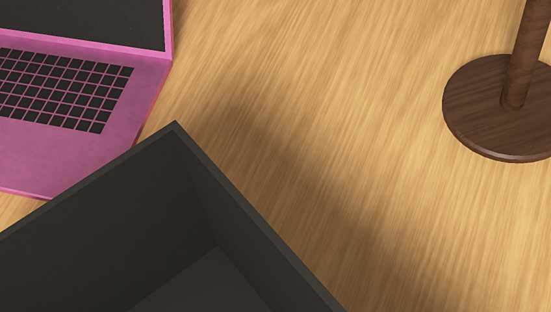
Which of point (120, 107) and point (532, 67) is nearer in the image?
point (532, 67)

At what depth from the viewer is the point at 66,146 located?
83.0 centimetres

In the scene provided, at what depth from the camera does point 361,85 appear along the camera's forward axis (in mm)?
851

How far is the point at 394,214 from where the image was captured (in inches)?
29.24

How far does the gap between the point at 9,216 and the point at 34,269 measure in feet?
0.836

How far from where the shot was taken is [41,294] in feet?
1.953

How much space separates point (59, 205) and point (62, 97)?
37.7 cm

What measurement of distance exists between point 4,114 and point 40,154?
9.1 centimetres

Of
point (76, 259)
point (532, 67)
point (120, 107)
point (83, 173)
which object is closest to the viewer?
point (76, 259)

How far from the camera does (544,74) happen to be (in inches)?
32.00

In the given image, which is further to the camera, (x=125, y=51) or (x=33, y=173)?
(x=125, y=51)

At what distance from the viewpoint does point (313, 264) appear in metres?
0.720

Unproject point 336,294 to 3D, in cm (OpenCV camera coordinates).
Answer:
(6.4, 14.4, 69.8)

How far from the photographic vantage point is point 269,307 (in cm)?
69.1

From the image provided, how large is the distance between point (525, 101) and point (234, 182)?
357mm

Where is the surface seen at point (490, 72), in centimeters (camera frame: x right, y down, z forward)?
(26.4, -10.3, 82.3)

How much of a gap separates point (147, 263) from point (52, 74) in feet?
1.175

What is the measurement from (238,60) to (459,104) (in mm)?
294

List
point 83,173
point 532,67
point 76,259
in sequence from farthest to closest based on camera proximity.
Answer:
point 83,173, point 532,67, point 76,259

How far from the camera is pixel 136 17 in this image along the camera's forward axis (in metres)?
0.880

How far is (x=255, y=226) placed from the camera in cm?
51.0

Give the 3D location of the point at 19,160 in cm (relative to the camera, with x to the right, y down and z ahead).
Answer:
(-31.6, 0.5, 82.6)
